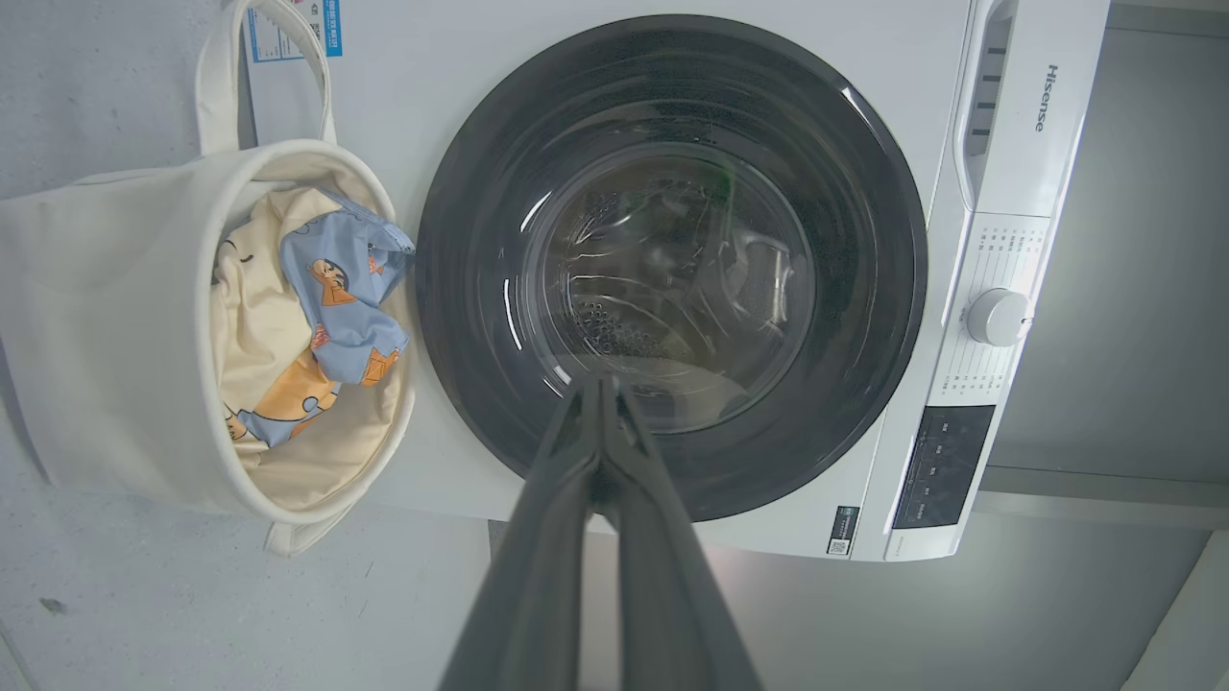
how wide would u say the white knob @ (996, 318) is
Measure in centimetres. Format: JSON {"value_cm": 5.1}
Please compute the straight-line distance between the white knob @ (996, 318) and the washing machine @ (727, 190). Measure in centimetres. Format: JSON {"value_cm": 28.6}
